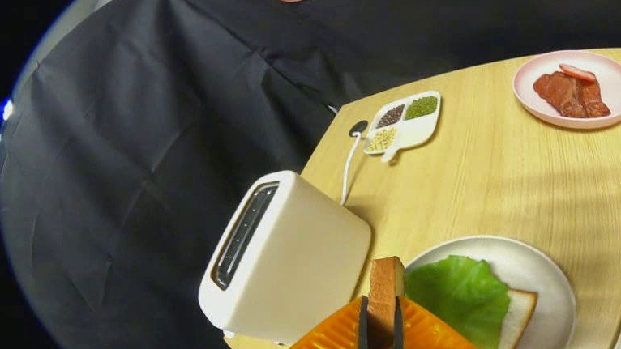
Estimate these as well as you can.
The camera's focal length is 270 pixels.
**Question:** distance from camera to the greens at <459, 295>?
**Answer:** 197 millimeters

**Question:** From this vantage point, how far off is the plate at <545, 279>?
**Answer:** 144 millimeters

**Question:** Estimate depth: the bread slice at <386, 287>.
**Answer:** 131 millimeters

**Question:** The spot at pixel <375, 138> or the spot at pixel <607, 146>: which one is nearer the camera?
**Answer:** The spot at pixel <607, 146>

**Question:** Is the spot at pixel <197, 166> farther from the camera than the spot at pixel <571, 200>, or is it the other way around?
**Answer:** The spot at pixel <197, 166>

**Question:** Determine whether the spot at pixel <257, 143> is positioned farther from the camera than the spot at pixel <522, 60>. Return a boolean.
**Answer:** True

